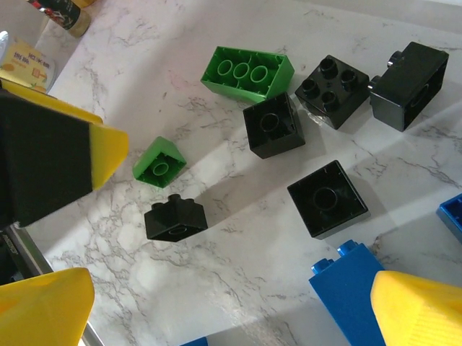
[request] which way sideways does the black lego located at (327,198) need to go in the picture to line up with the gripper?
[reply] Left.
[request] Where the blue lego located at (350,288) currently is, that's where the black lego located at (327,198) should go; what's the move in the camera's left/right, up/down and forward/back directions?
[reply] Right by 0.2 cm, down by 3.8 cm and back by 2.6 cm.
